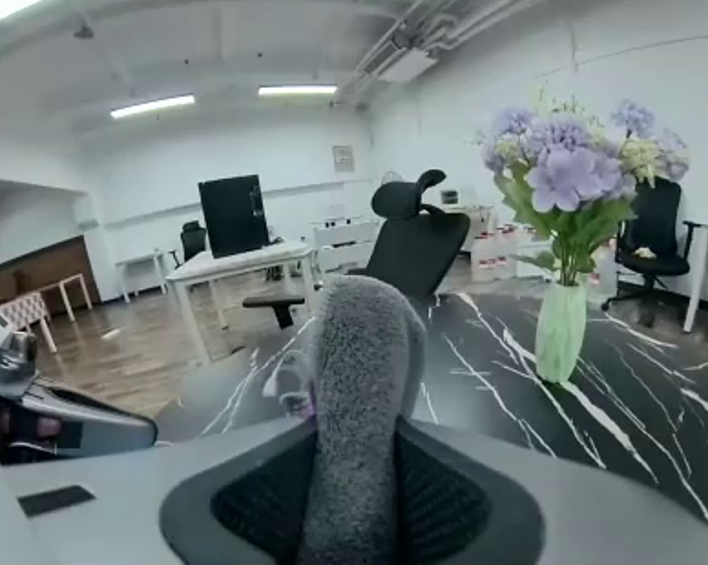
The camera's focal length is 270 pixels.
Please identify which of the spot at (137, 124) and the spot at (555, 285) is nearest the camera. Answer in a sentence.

Of the spot at (137, 124) and the spot at (555, 285), the lower depth value goes to the spot at (555, 285).

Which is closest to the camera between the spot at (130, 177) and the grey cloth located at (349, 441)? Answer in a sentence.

Comparing the spot at (130, 177) with the grey cloth located at (349, 441), the nearer to the camera is the grey cloth located at (349, 441).

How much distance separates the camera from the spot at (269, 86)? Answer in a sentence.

The photo places the spot at (269, 86) at a depth of 11.5ft.

